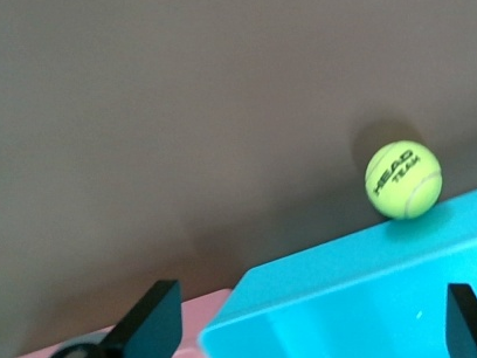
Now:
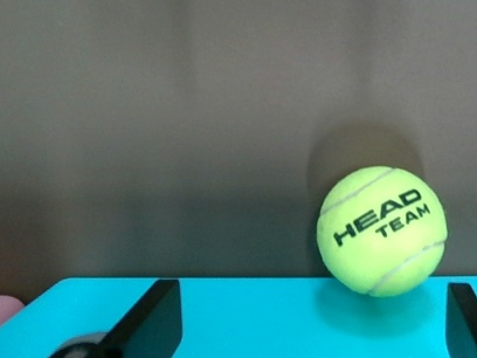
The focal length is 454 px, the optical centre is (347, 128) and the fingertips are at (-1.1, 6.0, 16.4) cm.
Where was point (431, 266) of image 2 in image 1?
[435, 189]
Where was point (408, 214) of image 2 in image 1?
[407, 165]
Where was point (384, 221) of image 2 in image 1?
[395, 173]
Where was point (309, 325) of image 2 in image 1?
[385, 245]
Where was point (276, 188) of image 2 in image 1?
[338, 179]
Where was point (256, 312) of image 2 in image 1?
[353, 250]
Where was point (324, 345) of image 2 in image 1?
[394, 250]
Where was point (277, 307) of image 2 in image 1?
[364, 244]
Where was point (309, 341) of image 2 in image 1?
[385, 251]
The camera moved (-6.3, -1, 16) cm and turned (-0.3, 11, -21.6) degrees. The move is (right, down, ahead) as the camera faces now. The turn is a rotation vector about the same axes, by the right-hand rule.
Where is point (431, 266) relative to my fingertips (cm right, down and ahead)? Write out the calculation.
Same point in image 1: (435, 189)
Lens distortion: small
With the camera's turn undone = (435, 189) rotated by (0.3, -11, 21.6) degrees = (321, 197)
Parallax in x = 321 - 431 = -110 px
Pixels from centre = 321 - 347 = -26 px
Depth = (focal length * move right - pixels from centre * move ahead) / parallax = (454 * (-6.3) - (-26) * 16) / (-110) = (-2860.2 - (-416)) / (-110) = -2444.2 / (-110) = 22.2 cm
Right of the camera = (x - centre x) * depth / focal length = (431 - 347) * 22.2 / 454 = 4.1 cm
Down from the camera = (y - centre y) * depth / focal length = (266 - 128) * 22.2 / 454 = 6.7 cm
From the fingertips = (right, down, depth) - fingertips = (4.1, 6.7, 22.2) - (-1.1, 6.0, 16.4) = (5.2, 0.7, 5.8) cm
Between the fingers? no
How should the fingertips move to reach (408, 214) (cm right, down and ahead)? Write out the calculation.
Same point in image 1: (407, 165)
Lens distortion: small
With the camera's turn undone = (407, 165) rotated by (0.3, -11, 21.6) degrees = (304, 166)
Parallax in x = 304 - 408 = -104 px
Pixels from centre = 304 - 347 = -43 px
Depth = (focal length * move right - pixels from centre * move ahead) / parallax = (454 * (-6.3) - (-43) * 16) / (-104) = (-2860.2 - (-688)) / (-104) = -2172.2 / (-104) = 20.9 cm
Right of the camera = (x - centre x) * depth / focal length = (408 - 347) * 20.9 / 454 = 2.8 cm
Down from the camera = (y - centre y) * depth / focal length = (214 - 128) * 20.9 / 454 = 4.0 cm
From the fingertips = (right, down, depth) - fingertips = (2.8, 4.0, 20.9) - (-1.1, 6.0, 16.4) = (3.9, -2.0, 4.5) cm
Between the fingers? no
